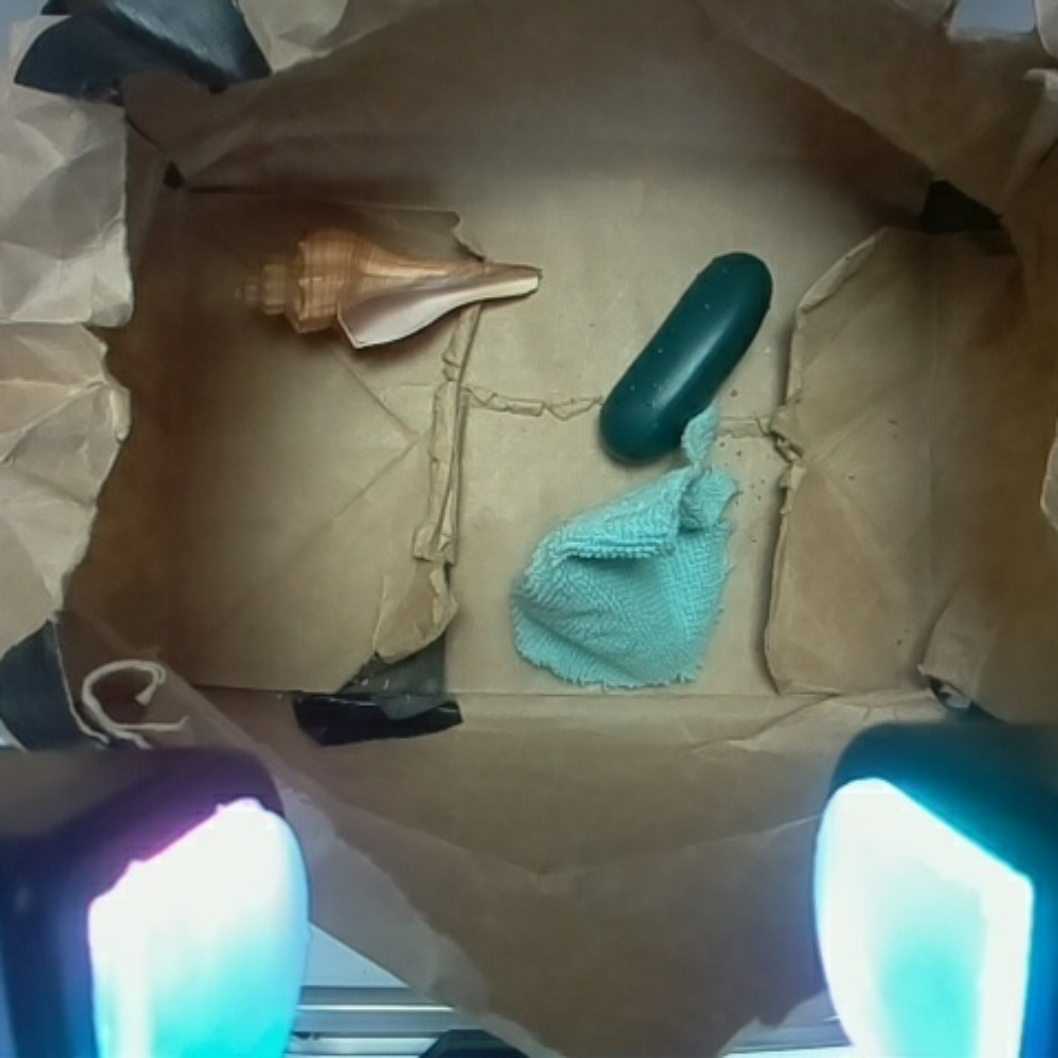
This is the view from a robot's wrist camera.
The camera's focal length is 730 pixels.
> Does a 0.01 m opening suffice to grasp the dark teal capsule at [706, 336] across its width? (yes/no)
No.
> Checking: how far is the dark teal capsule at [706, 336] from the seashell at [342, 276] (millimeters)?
Approx. 103 mm.
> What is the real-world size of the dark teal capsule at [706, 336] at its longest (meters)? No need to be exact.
Approx. 0.07 m.
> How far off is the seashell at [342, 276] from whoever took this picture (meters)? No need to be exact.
Approx. 0.19 m.
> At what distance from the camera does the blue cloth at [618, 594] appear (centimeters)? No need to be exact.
Approx. 19 cm.
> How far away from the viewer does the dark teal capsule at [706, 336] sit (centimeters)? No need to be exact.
Approx. 21 cm.
